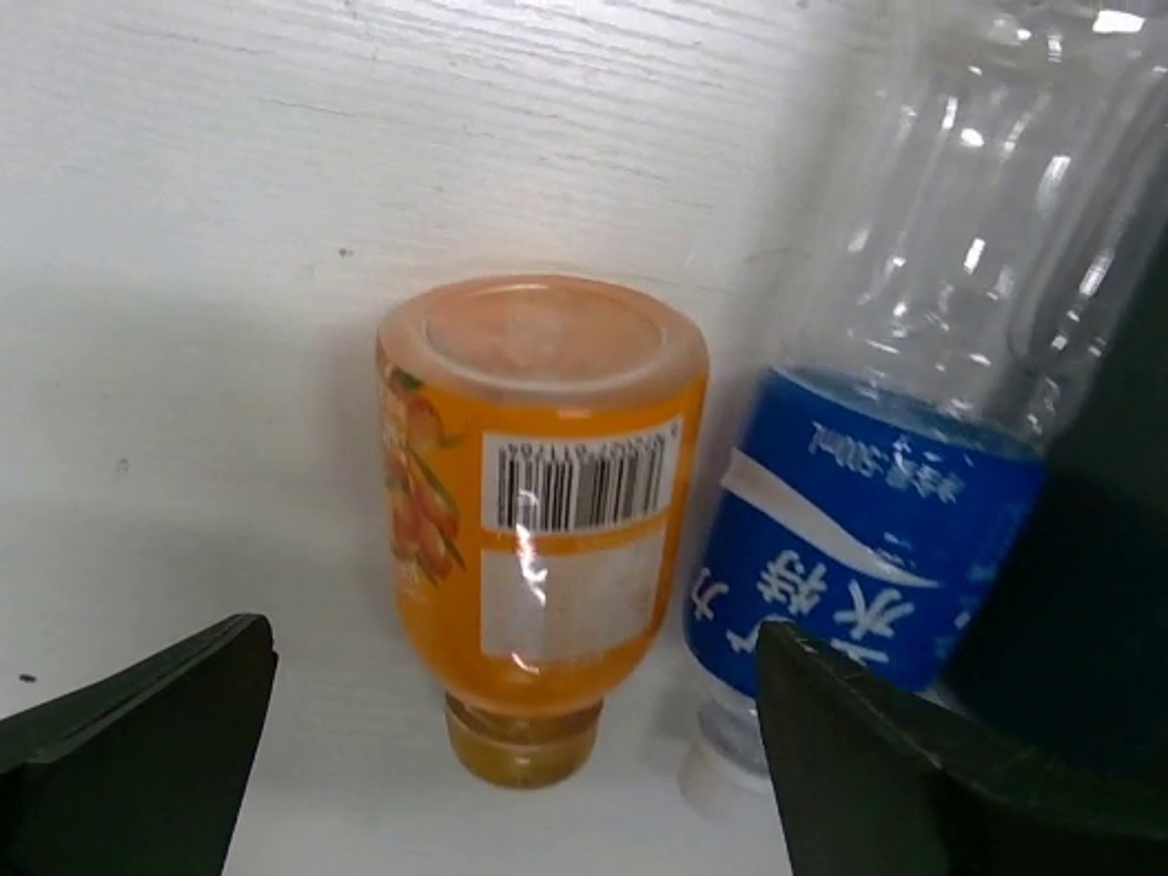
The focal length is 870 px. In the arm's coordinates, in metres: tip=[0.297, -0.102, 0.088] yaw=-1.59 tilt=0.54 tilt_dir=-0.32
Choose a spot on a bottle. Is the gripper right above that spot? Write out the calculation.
Bottle: at (539, 398)
Spot straight below the gripper: (495, 596)
Gap right in the image: about 0.007 m
Gap up in the image: about 0.039 m
Image right, in the arm's axes = (cos(yaw), sin(yaw)) = (cos(-1.59), sin(-1.59)) = (-0.019, -1.000)
Image up, in the arm's axes = (-sin(yaw), cos(yaw)) = (1.000, -0.019)
Move = gap right * image right + gap up * image up = 0.007 * (-0.019, -1.000) + 0.039 * (1.000, -0.019) = (0.039, -0.008) m
Target = tip + move = (0.297, -0.102) + (0.039, -0.008) = (0.336, -0.110) m
Length of the move = sqrt(0.039^2 + (-0.008)^2) = 0.040 m
Lined up (within 0.02 m)? 0.040 >= 0.02, so no
